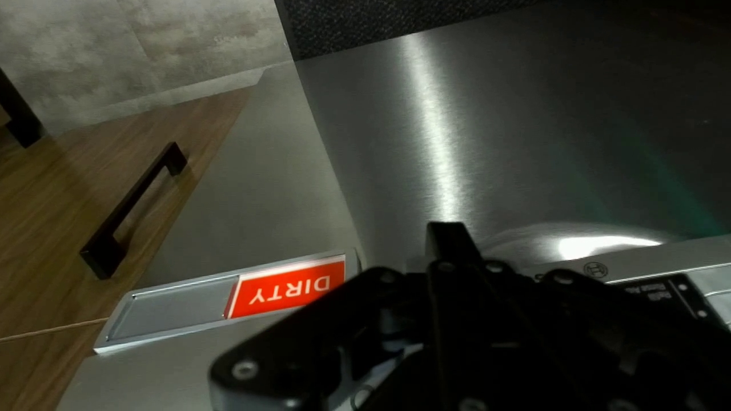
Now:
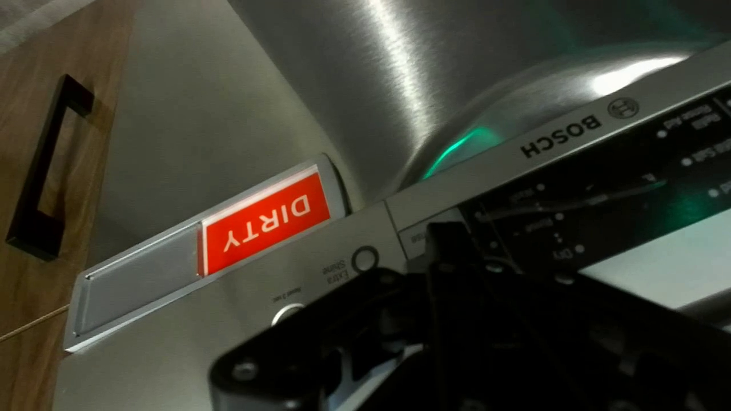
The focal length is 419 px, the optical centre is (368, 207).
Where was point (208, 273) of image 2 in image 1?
[231, 316]
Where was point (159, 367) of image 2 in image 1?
[165, 382]
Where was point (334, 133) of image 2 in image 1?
[367, 235]
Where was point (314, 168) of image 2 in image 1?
[342, 257]
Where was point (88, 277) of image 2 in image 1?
[133, 296]
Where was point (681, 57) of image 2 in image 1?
[655, 245]
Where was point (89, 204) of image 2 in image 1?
[151, 243]
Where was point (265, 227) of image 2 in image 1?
[288, 293]
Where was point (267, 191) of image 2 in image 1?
[300, 265]
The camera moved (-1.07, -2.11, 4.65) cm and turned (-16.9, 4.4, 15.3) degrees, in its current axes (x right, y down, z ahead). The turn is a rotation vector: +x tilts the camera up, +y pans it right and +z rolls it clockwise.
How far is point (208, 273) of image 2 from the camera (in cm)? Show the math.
Same point in image 1: (231, 316)
Lens distortion: small
Without the rotation = (231, 316) rotated by (16.9, -4.4, -15.3) degrees = (219, 228)
Shift in y = 228 - 273 = -45 px
Pixels from centre = 228 - 207 = 21 px
Depth = (focal length × move down - pixels from centre × move ahead) / shift = (419 × (-2.11) - 21 × 4.65) / (-45) = (-884.09 - 97.65) / (-45) = -981.74 / (-45) = 21.8 cm
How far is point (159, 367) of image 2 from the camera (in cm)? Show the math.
Same point in image 1: (165, 382)
Lens distortion: small
Without the rotation = (165, 382) rotated by (16.9, -4.4, -15.3) degrees = (180, 302)
Shift in y = 302 - 367 = -65 px
Pixels from centre = 302 - 207 = 95 px
Depth = (focal length × move down - pixels from centre × move ahead) / shift = (419 × (-2.11) - 95 × 4.65) / (-65) = (-884.09 - 441.75) / (-65) = -1325.84 / (-65) = 20.4 cm
